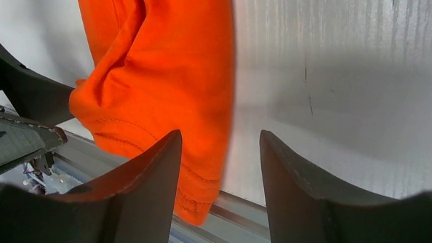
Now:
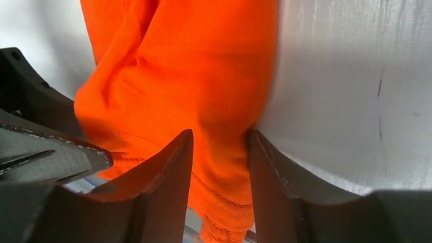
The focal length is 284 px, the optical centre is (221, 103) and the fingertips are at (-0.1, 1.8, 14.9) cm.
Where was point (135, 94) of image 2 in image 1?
[124, 89]
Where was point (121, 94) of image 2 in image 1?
[112, 89]
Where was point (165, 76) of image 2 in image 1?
[152, 75]
